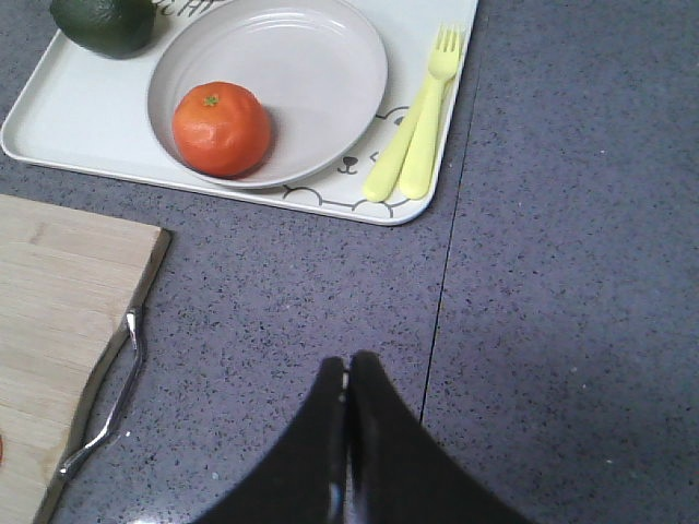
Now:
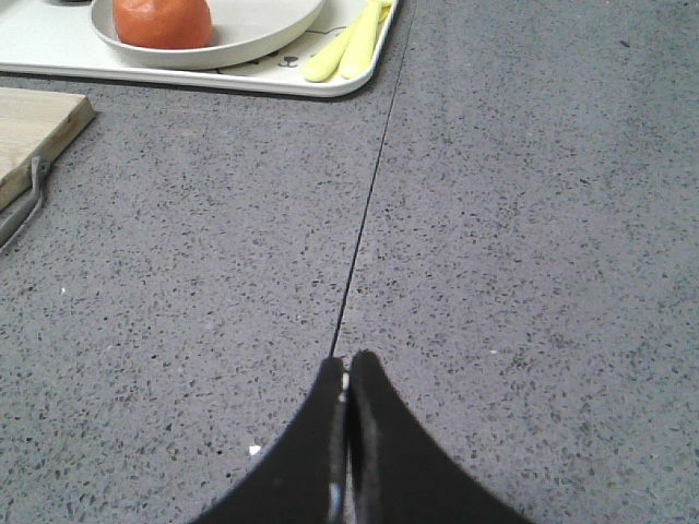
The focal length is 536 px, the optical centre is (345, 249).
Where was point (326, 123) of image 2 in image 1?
[387, 258]
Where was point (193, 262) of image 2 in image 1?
hidden
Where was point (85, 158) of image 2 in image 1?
[171, 298]
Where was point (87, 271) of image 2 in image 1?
[194, 441]
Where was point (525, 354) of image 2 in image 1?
out of view
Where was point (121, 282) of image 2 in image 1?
[223, 456]
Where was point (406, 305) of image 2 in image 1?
hidden
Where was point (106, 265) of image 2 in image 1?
[209, 435]
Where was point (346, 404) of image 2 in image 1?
on the gripper
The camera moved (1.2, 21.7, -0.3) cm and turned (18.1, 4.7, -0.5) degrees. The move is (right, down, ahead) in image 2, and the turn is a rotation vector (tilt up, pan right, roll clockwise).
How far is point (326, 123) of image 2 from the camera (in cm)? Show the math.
Same point in image 1: (387, 258)
Lens distortion: small
Corrected for the turn = (387, 258) rotated by (-18.1, -4.7, 0.5) degrees = (343, 434)
Disparity in y = 434 - 123 = 311 px
Pixels from centre = 434 - 249 = 185 px
Depth = (focal length × move down - pixels from centre × move ahead) / disparity = (536 × 21.7 - 185 × (-0.3)) / 311 = (11631.2 - (-55.5)) / 311 = 11686.7 / 311 = 37.6 cm
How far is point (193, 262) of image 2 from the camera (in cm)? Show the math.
Same point in image 1: hidden, so can't triangulate
Depth by eye ≈ 29.4 cm
